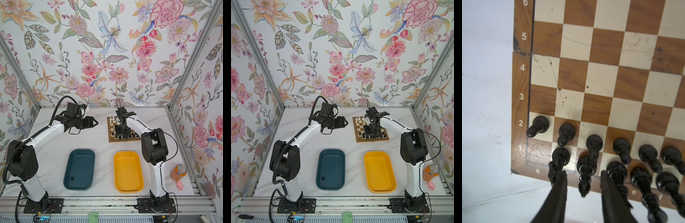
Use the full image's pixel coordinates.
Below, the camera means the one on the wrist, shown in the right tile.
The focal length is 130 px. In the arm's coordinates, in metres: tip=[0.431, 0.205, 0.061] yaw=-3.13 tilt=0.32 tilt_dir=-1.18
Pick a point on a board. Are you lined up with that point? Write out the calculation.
Board: pixel (660, 58)
Going straight down, the gripper lands at: (584, 157)
Offset right in the picture ≈ 0.061 m
Offset up in the picture ≈ 0.084 m
Picture right, in the arm's axes = (cos(yaw), sin(yaw)) = (cos(-3.13), sin(-3.13)) = (-1.000, -0.012)
Picture up, in the arm's axes = (-sin(yaw), cos(yaw)) = (0.012, -1.000)
Move = offset right × picture right + offset up × picture up = 0.061 × (-1.000, -0.012) + 0.084 × (0.012, -1.000) = (-0.060, -0.085) m
Goal = tip + move = (0.431, 0.205) + (-0.060, -0.085) = (0.371, 0.120) m
Distance to move = √((-0.060)² + (-0.085)²) = 0.104 m
Lined up (within 0.02 m)? 0.104 ≥ 0.02, so no
